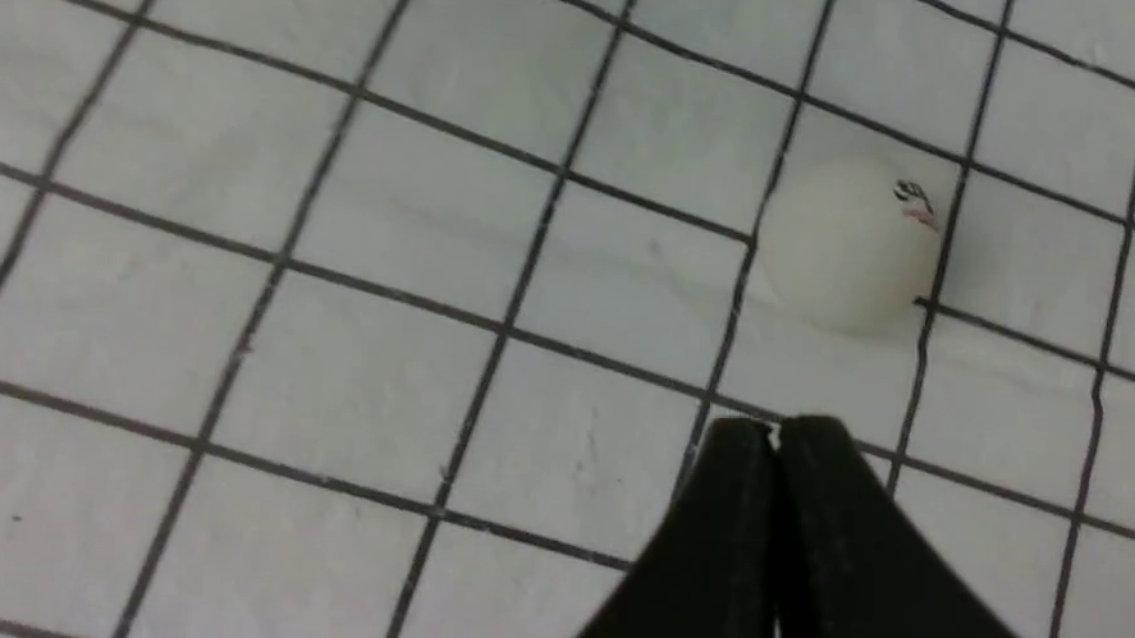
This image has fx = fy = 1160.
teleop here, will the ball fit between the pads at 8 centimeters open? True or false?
true

